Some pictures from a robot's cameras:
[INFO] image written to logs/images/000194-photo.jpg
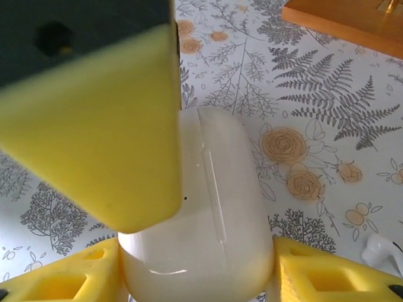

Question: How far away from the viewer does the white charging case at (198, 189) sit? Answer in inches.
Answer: 3.4 in

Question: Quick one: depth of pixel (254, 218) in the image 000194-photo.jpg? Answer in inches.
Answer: 3.3 in

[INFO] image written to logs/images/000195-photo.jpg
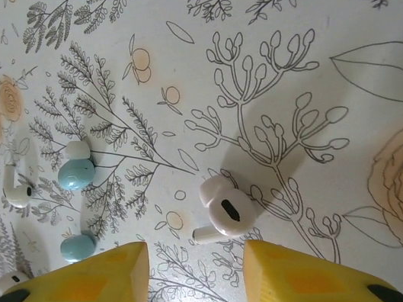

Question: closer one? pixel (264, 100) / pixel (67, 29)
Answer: Pixel (264, 100)

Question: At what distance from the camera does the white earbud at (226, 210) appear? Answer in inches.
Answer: 4.0 in

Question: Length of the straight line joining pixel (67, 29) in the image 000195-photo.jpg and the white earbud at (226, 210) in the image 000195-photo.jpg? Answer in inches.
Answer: 4.4 in

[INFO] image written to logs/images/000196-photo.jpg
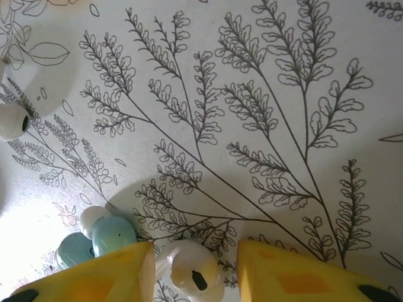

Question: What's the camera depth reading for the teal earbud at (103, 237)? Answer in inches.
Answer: 4.0 in

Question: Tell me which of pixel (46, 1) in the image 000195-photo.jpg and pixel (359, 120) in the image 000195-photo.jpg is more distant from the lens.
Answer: Pixel (46, 1) in the image 000195-photo.jpg

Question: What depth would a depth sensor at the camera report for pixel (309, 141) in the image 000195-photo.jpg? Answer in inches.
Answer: 3.6 in

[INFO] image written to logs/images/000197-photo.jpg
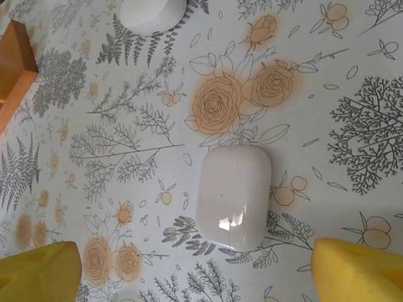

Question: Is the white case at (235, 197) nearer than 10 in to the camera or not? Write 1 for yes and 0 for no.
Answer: 1

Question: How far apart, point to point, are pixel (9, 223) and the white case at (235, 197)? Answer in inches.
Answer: 13.5 in

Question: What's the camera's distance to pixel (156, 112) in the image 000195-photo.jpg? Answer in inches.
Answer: 4.7 in

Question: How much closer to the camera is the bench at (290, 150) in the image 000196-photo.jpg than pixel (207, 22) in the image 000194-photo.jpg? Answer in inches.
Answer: 12.0 in

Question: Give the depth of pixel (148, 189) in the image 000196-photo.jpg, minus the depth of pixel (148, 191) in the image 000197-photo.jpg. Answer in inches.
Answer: -5.1 in

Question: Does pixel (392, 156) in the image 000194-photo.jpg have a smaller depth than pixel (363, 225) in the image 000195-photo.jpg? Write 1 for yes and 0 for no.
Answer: 0

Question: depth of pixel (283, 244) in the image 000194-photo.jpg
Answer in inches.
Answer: 3.4 in

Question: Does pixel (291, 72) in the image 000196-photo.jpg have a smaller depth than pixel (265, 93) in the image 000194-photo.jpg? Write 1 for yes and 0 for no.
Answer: 1

